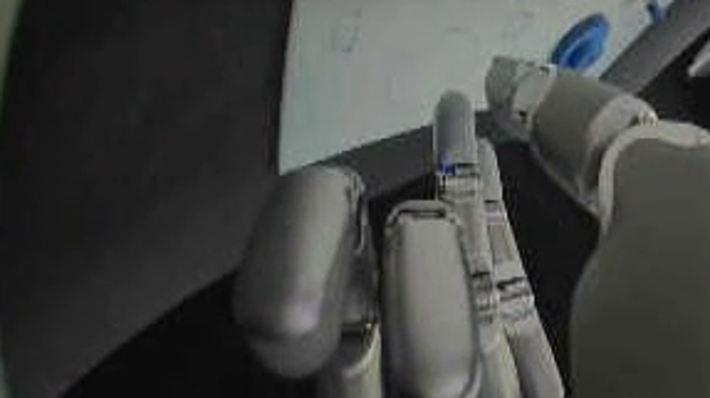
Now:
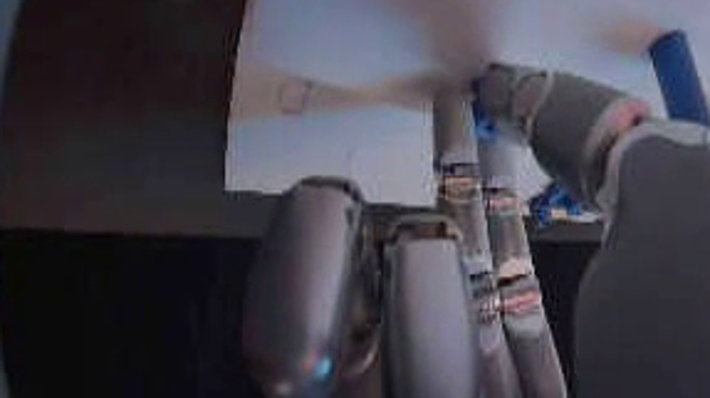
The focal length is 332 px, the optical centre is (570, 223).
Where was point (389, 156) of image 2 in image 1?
[425, 68]
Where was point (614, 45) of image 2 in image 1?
out of view
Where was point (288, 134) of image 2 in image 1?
[336, 81]
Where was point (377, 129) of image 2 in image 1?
[415, 40]
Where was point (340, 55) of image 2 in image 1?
out of view
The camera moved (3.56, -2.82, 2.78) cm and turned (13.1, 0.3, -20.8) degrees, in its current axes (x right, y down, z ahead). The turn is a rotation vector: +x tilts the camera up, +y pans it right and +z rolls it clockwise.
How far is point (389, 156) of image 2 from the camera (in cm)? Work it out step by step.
Match in image 1: (425, 68)
Lens distortion: too large to triangulate
Depth by eye ≈ 16.1 cm
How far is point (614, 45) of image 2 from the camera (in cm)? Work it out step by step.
Match in image 1: out of view, so can't triangulate
Depth by eye ≈ 12.2 cm
